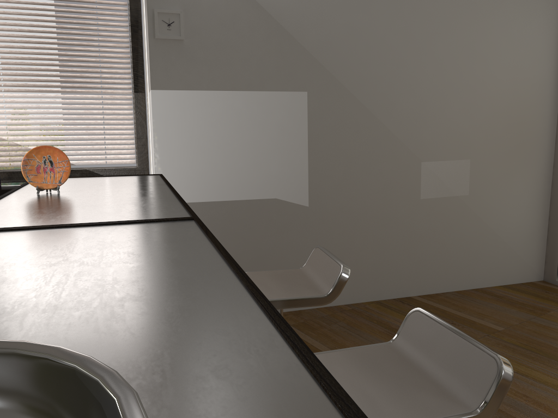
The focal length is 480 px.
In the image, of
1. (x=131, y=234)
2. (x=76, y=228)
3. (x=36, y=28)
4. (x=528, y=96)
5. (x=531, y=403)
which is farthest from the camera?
(x=36, y=28)

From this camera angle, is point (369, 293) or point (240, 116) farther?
point (369, 293)

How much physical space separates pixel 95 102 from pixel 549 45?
12.0 feet

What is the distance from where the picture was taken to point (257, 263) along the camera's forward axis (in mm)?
3576

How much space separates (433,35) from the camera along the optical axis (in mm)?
3721

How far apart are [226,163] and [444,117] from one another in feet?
5.93

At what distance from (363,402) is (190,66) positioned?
2.63 m

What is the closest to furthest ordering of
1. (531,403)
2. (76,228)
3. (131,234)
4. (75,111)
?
(131,234) < (76,228) < (531,403) < (75,111)

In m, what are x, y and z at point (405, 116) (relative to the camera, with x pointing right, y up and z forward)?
(0.98, 0.72, 3.76)

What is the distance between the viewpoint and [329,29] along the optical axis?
3467 mm

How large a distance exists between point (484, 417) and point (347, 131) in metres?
2.74

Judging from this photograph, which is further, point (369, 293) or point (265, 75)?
point (369, 293)

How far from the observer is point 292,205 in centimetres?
359

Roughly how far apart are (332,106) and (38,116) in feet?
6.72

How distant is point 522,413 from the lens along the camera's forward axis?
2365 millimetres

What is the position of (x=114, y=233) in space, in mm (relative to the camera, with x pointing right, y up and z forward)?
(-407, -60, 1196)

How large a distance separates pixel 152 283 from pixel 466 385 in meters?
0.82

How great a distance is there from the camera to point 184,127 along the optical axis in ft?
10.7

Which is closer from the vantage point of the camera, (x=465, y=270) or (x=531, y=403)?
(x=531, y=403)

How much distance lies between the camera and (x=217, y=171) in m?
3.38

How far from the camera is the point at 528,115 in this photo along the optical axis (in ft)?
13.5

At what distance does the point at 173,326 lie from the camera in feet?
2.05

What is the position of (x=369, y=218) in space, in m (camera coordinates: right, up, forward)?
(0.71, -0.07, 3.80)
